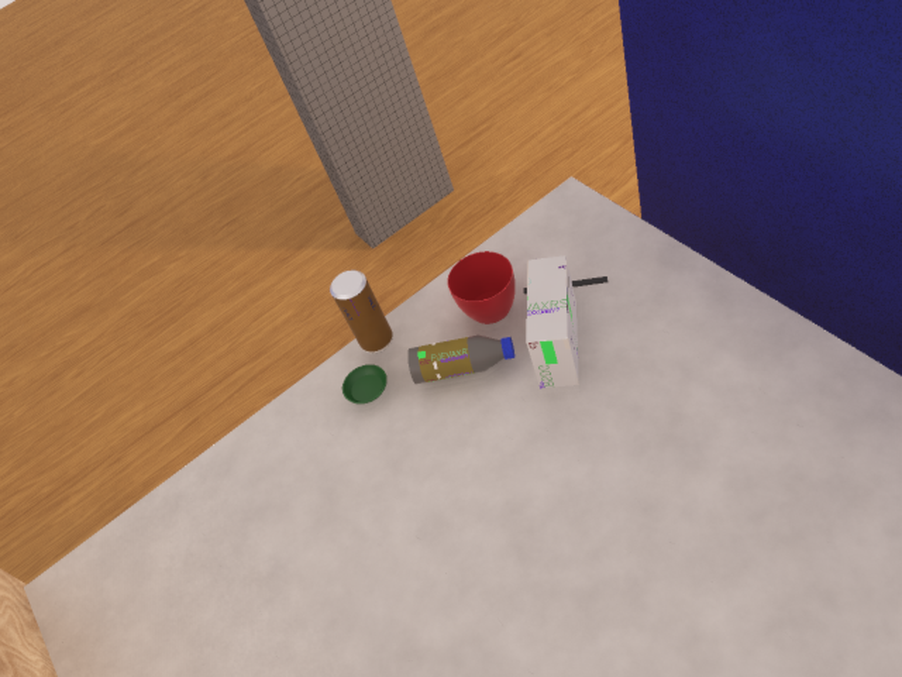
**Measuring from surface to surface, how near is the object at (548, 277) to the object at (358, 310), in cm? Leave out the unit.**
22

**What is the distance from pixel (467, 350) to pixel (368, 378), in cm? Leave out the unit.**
17

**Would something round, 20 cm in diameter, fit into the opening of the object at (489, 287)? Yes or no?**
no

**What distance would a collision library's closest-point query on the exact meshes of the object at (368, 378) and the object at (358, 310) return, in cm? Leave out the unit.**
3

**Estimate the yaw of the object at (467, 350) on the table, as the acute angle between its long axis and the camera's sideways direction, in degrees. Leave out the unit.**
2

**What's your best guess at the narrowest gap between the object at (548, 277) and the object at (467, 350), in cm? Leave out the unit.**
3

